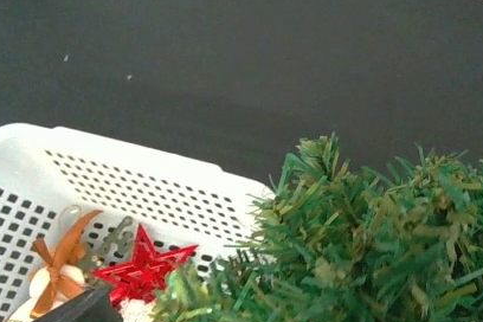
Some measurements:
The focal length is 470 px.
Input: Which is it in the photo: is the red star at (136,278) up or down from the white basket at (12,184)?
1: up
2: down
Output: 2
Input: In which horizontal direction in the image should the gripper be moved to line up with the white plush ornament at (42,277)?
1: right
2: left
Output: 2
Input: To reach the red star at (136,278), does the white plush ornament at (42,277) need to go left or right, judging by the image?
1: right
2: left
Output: 1
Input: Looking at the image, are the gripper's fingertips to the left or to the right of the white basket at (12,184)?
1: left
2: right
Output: 2
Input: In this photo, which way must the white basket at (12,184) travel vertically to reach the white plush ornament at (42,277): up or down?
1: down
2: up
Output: 1
